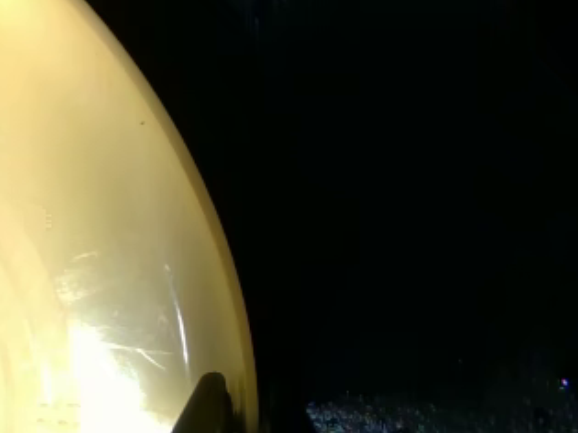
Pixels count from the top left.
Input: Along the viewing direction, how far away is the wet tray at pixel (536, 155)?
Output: About 8.9 centimetres from the camera.
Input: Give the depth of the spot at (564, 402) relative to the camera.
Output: Maybe 9.7 centimetres.
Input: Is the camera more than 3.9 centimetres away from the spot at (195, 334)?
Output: yes
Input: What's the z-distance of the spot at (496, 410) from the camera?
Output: Around 9.8 centimetres.
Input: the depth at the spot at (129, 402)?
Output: About 10.0 centimetres from the camera.
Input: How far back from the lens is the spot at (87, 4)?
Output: Roughly 8.5 centimetres from the viewpoint.
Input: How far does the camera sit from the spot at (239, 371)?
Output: It's roughly 9.6 centimetres from the lens.
